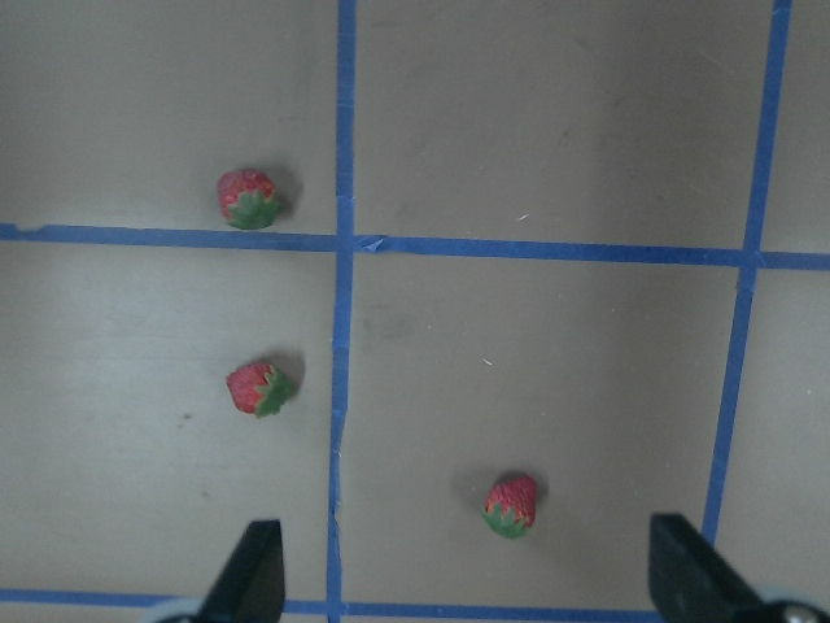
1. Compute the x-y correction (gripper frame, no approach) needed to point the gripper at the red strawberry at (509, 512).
You'd move 4.0 cm right and 7.8 cm down.
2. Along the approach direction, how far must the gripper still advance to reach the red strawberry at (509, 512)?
Looks like 18.5 cm.
